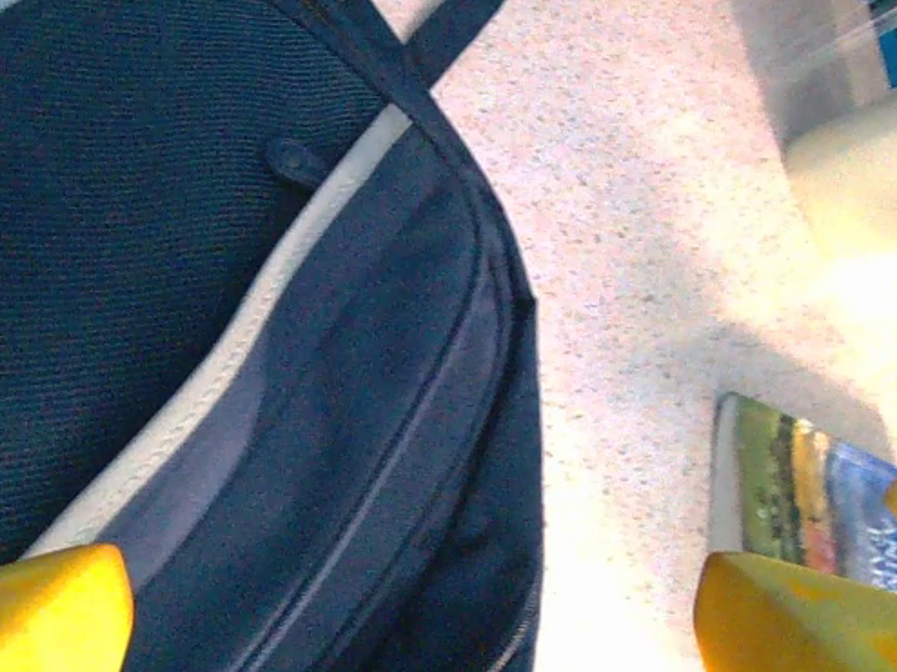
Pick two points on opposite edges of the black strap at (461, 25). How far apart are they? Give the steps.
Real size ~ 2.3 cm
Opposite edges: (440, 7), (474, 37)
Size in the image = sqrt((474 - 440)**2 + (37 - 7)**2) = 45 px
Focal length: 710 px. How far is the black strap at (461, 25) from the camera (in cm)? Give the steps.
Depth = focal length * real size / size in the image = 710 * 2.3 / 45 = 36.3 cm
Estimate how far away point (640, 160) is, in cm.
42.0
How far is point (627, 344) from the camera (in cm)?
37.9
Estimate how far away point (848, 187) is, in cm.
47.6
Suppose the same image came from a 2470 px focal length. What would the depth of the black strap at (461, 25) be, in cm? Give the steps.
Depth = focal length * real size / size in the image = 2470 * 2.3 / 45 = 126.2 cm
